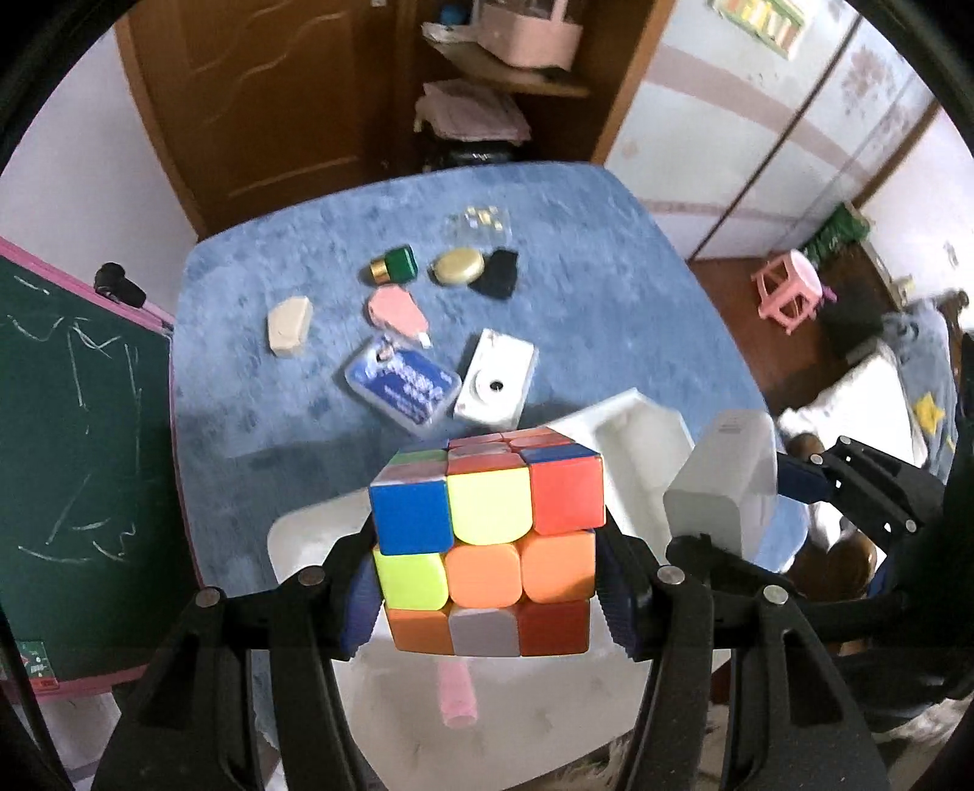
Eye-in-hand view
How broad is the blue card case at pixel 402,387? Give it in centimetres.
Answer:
6.2 centimetres
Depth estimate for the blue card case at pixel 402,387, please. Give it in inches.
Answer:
11.9 inches
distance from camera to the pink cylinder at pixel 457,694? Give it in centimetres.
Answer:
17.8 centimetres
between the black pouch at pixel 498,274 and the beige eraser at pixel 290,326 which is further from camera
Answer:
The black pouch
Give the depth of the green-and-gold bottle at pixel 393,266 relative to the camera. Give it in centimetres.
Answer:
34.4 centimetres
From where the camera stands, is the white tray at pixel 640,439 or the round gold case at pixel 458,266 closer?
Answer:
The white tray
